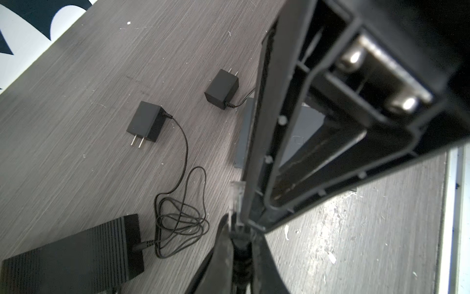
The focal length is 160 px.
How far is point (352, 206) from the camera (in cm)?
22.6
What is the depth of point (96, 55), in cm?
31.8
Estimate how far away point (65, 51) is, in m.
0.323
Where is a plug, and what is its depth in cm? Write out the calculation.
Location: (219, 93)
Edges: (212, 104), (232, 74)
Span in pixels = sqrt((232 - 212)^2 + (104 - 74)^2) = 36 px
Physical span ≈ 5.5 cm
Depth = focal length * physical span / span in pixels = 160 * 5.5 / 36 = 24.4 cm
